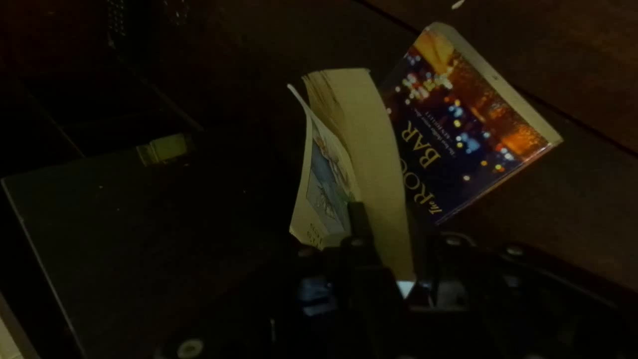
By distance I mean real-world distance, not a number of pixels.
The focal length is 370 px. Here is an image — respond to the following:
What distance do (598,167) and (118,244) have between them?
1.086 ft

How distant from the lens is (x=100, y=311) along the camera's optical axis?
0.24 m

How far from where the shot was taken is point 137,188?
288mm

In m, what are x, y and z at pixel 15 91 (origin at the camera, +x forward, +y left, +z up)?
(0.458, 0.383, 0.112)

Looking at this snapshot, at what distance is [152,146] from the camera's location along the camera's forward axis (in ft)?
1.01

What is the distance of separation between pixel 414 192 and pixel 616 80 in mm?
139

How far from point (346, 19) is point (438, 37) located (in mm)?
108

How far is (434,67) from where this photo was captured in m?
0.24

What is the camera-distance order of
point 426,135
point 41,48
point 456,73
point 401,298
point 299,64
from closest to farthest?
point 401,298 → point 456,73 → point 426,135 → point 299,64 → point 41,48

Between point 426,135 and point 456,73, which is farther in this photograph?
point 426,135

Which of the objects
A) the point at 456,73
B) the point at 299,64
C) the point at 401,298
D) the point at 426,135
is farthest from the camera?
the point at 299,64

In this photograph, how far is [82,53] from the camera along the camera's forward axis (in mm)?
515

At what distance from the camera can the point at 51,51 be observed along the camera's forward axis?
490 mm

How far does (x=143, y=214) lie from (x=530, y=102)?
0.961ft

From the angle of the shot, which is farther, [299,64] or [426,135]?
[299,64]

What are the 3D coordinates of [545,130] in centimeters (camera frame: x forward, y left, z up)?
(22.5, -13.7, 3.1)

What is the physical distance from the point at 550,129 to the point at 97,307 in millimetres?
315

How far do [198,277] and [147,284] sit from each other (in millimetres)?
39

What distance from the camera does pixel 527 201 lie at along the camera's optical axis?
0.27 meters

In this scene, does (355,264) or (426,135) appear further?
(426,135)

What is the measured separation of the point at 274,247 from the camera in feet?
1.17

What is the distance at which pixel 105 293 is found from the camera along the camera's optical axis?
25.0 cm

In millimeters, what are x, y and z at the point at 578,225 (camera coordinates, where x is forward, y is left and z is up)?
(252, -177, -31)
